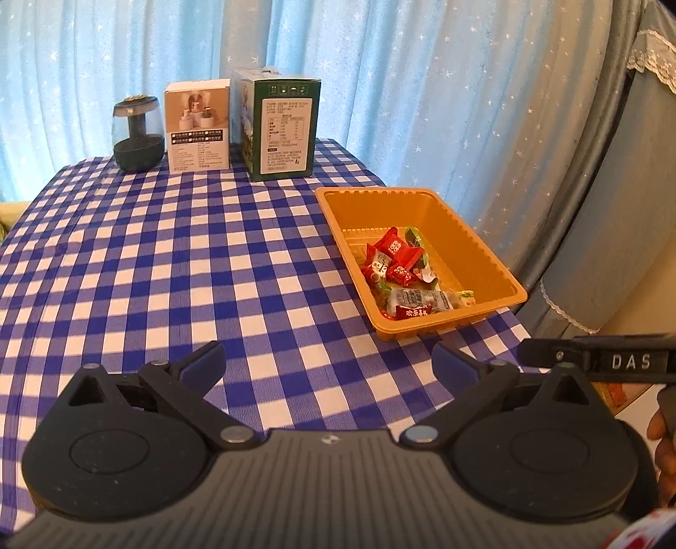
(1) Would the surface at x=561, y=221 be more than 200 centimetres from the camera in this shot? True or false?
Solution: false
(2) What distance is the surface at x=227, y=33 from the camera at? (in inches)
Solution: 23.4 inches
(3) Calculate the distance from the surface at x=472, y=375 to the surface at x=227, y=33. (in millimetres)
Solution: 849 millimetres
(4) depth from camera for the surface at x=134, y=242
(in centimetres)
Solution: 41.6 centimetres
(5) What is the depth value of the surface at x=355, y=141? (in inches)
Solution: 36.8 inches
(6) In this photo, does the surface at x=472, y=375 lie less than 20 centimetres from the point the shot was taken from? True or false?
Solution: true
